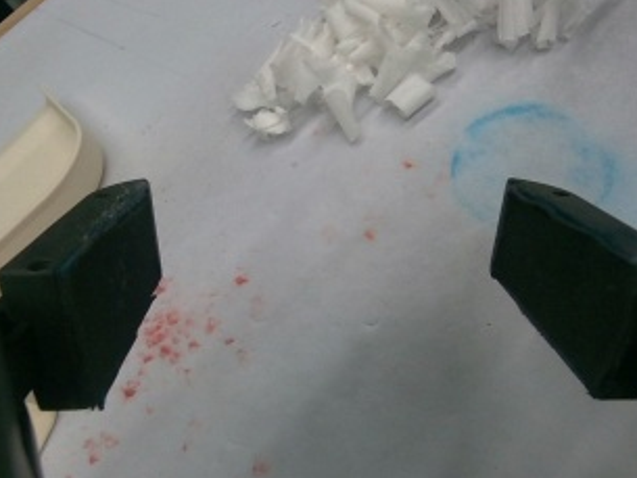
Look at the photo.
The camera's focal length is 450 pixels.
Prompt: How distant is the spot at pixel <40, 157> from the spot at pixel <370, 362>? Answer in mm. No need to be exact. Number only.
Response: 203

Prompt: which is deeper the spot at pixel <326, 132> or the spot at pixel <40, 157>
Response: spot at pixel <40, 157>

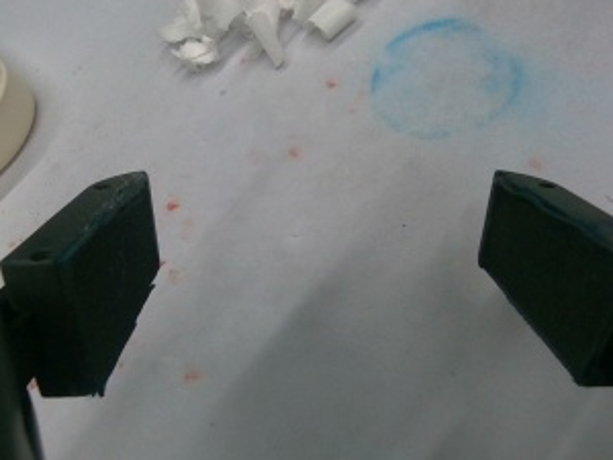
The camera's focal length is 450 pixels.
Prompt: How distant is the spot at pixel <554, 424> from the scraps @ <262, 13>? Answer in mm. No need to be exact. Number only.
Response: 155

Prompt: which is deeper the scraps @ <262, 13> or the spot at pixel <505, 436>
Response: scraps @ <262, 13>

